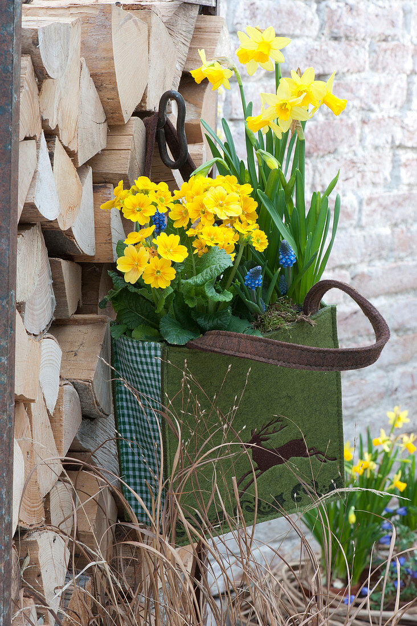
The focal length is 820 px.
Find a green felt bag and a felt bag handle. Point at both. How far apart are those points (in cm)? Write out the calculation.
Green felt bag: at (252, 419), depth ≈ 100.0 cm
Felt bag handle: at (302, 351), depth ≈ 92.2 cm
Difference in the image plane ≈ 10.0 cm
Depth difference = 100.0 - 92.2 = 7.8 cm
Distance = √(difference in the image plane² + depth difference²) = √(10.0² + 7.8²) = 12.7 cm
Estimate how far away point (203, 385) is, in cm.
97.8
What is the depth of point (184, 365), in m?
0.955
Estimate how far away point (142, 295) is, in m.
0.987
